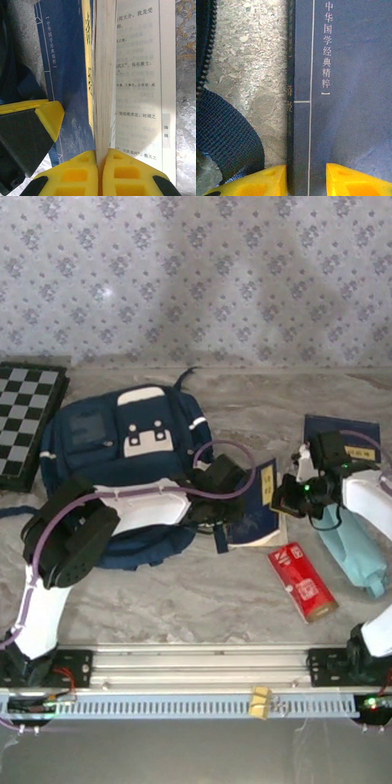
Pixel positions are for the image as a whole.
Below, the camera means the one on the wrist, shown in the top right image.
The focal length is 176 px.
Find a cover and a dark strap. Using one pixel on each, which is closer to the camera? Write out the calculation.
Cover: pixel (372, 89), depth ~ 10.4 cm
Dark strap: pixel (224, 134), depth ~ 7.0 cm
Compare the depths: 7.0 < 10.4
Answer: dark strap
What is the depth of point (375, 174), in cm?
11.2
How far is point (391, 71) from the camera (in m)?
0.109
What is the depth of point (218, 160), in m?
0.067
